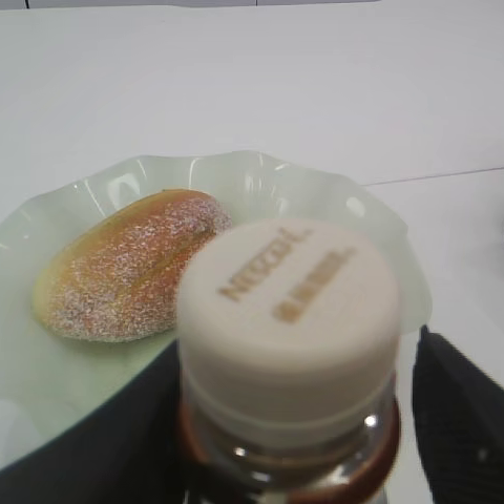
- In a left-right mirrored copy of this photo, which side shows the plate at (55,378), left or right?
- Right.
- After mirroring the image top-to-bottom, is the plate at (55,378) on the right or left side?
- Left.
